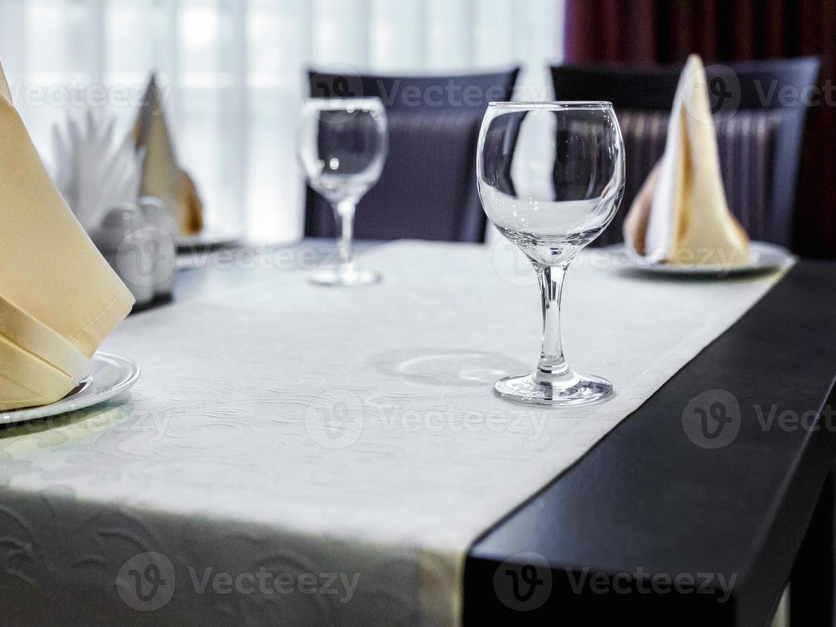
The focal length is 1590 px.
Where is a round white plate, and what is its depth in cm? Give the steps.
Pixel: (756, 262)
Endpoints: (619, 264), (790, 258)
Apparent size = sqrt((790 - 619)^2 + (264 - 258)^2) = 171 px
True size: about 18.0 cm
Distance from the camera = focal length * true size / apparent size = 1590 * 18.0 / 171 = 167.4 cm
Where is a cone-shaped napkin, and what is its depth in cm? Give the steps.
Pixel: (688, 190)
Endpoints: (686, 263), (692, 55)
Apparent size = sqrt((692 - 686)^2 + (263 - 55)^2) = 208 px
True size: about 21.1 cm
Distance from the camera = focal length * true size / apparent size = 1590 * 21.1 / 208 = 161.3 cm
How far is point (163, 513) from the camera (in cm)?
98.1
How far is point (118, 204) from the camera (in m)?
1.458
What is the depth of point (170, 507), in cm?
98.3
